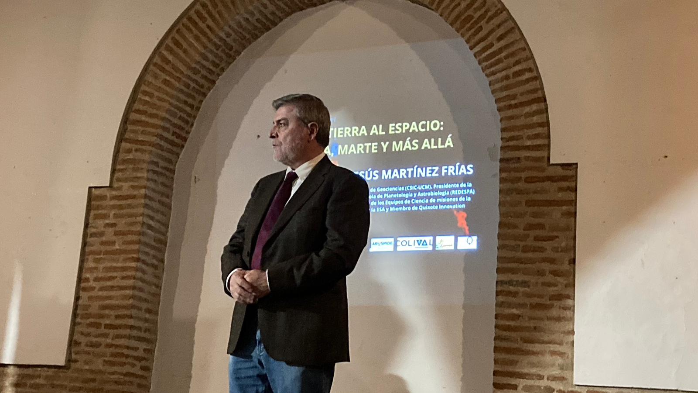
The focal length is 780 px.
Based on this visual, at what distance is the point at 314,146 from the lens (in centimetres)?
275

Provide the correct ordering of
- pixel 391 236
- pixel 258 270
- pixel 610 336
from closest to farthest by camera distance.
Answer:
pixel 258 270 → pixel 610 336 → pixel 391 236

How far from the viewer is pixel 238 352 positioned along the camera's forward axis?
2529 millimetres

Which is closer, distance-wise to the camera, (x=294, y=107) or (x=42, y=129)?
(x=294, y=107)

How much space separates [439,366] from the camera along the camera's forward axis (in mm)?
3941

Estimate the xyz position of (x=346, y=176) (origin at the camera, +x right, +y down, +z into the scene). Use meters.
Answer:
(-0.01, -0.07, 2.61)

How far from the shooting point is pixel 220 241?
4.60 m

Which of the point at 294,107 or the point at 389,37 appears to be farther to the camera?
the point at 389,37

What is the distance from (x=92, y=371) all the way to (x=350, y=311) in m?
1.45

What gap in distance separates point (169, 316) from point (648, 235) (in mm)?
2676

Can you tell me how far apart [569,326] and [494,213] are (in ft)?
2.48

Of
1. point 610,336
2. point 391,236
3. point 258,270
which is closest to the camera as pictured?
point 258,270

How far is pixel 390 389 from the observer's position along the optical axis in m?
3.99

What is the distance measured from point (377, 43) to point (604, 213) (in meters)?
1.71

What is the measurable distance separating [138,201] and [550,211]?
2305 millimetres

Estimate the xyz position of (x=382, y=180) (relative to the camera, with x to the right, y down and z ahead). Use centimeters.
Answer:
(19, -9, 428)

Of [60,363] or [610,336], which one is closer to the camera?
[610,336]

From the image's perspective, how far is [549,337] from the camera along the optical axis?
11.7 feet

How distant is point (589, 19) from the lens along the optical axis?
155 inches

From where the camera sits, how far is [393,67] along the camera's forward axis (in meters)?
4.50

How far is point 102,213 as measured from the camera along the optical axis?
4.50 m

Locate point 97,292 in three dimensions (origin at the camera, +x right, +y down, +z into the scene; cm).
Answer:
(-142, 54, 439)

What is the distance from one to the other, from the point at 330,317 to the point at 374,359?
5.51 feet
